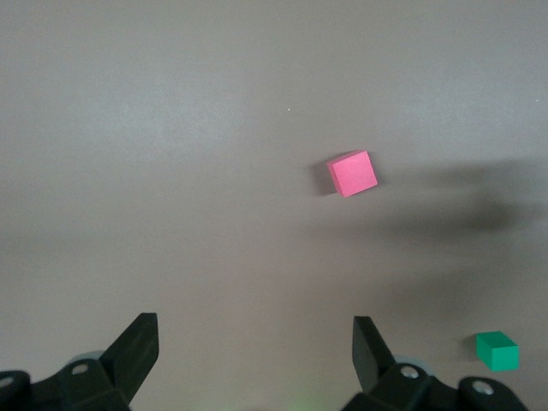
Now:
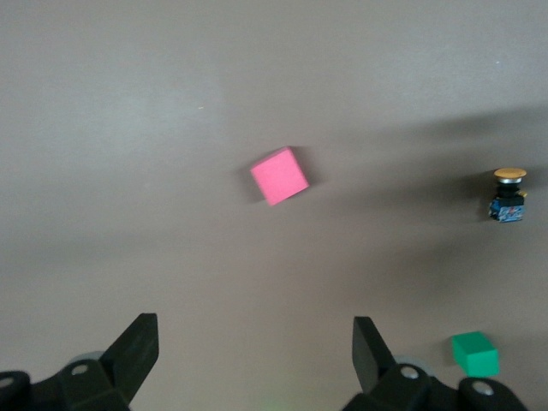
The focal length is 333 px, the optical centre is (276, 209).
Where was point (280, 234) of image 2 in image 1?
[340, 226]
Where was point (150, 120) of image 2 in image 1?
[244, 115]
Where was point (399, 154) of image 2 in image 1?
[449, 167]
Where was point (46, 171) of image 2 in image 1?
[144, 149]
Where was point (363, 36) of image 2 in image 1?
[431, 67]
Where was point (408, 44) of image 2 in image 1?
[467, 77]
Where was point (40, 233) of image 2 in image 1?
[127, 203]
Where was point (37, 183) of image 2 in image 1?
[133, 158]
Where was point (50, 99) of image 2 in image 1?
[160, 87]
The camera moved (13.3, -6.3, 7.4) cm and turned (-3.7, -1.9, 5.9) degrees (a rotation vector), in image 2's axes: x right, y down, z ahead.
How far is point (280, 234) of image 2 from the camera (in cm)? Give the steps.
Same point in image 1: (340, 226)
Lens distortion: small
With the camera's turn undone = (340, 226) rotated by (3.7, 1.9, -5.9) degrees = (352, 197)
Shift in x = 352 - 280 = 72 px
Pixels from centre = 352 - 276 = 76 px
Depth = (focal length * move right - pixels from centre * move ahead) / shift = (333 * 13.3 - 76 * 7.4) / 72 = (4428.9 - 562.4) / 72 = 3866.5 / 72 = 53.7 cm
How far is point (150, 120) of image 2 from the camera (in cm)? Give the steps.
Same point in image 1: (244, 115)
Lens distortion: small
With the camera's turn undone = (244, 115) rotated by (3.7, 1.9, -5.9) degrees = (244, 95)
Shift in x = 244 - 150 = 94 px
Pixels from centre = 244 - 276 = -32 px
Depth = (focal length * move right - pixels from centre * move ahead) / shift = (333 * 13.3 - (-32) * 7.4) / 94 = (4428.9 - (-236.8)) / 94 = 4665.7 / 94 = 49.6 cm
